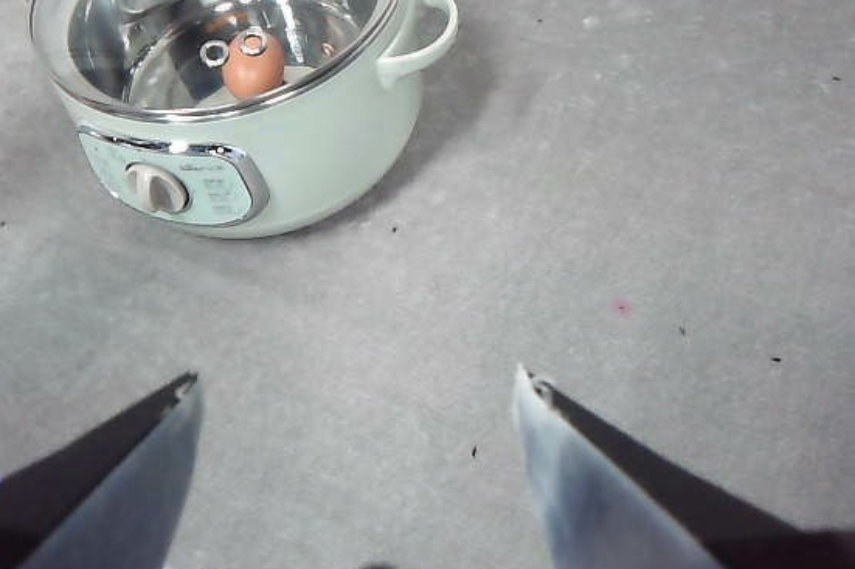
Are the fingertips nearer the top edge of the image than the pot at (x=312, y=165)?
no

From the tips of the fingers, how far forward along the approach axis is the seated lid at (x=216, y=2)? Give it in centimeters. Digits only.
42.9

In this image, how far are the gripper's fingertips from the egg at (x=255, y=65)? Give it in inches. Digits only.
14.4

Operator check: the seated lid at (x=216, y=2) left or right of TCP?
left

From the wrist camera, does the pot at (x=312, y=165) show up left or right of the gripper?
left

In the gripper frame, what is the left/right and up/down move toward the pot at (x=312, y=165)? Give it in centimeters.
left 3.5; down 3.1

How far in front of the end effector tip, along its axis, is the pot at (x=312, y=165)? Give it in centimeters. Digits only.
30.4

